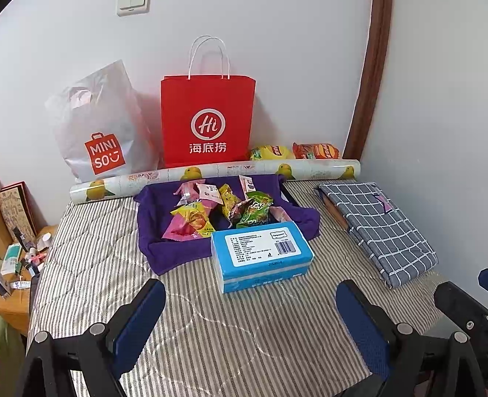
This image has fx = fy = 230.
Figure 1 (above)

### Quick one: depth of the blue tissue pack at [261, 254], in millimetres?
343 millimeters.

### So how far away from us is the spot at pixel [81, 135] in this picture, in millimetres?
416 millimeters.

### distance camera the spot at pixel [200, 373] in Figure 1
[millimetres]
229 millimeters.

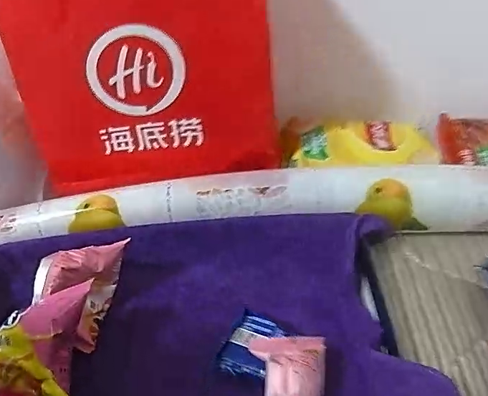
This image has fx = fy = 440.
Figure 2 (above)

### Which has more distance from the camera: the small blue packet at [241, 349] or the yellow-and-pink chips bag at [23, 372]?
The small blue packet.

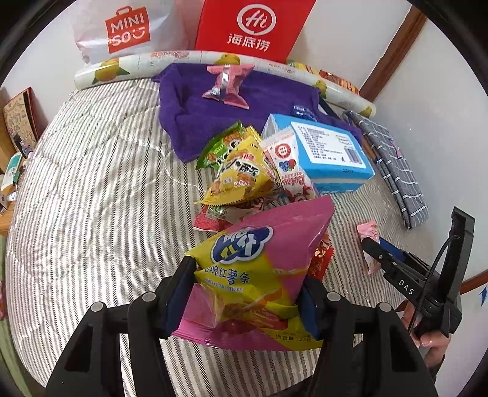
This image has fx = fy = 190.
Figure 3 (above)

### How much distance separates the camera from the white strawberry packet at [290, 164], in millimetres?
158 millimeters.

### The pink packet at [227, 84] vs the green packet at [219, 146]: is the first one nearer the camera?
Nope.

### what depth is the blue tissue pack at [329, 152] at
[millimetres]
198 millimeters.

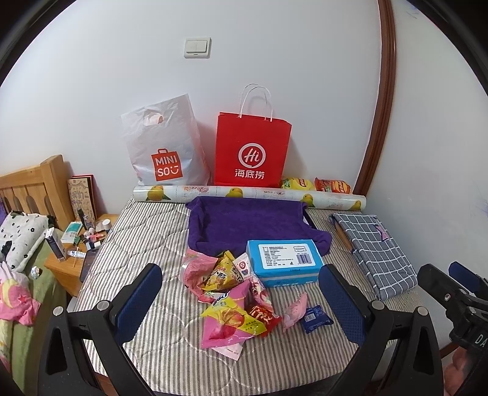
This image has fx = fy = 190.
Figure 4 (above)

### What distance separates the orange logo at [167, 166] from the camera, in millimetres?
536 millimeters.

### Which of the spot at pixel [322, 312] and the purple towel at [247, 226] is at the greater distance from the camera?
The purple towel at [247, 226].

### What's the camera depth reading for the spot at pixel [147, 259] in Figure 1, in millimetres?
352 millimeters.

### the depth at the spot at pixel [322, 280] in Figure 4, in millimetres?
102 millimeters.

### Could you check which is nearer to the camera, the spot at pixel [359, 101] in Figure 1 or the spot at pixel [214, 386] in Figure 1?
The spot at pixel [214, 386] in Figure 1.

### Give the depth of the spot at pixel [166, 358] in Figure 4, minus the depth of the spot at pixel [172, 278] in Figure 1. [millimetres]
-137 millimeters.

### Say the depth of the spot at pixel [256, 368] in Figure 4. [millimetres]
224 millimeters.

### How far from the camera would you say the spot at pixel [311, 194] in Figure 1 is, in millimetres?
615 millimeters.

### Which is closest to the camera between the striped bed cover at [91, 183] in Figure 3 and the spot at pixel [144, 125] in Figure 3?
The striped bed cover at [91, 183] in Figure 3.

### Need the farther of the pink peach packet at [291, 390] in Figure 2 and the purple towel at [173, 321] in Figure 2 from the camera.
The purple towel.

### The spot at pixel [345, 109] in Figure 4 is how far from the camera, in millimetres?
608 millimeters.

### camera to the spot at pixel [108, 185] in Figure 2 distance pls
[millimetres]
418 millimeters.

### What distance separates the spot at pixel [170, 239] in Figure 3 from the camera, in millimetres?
164 millimeters.

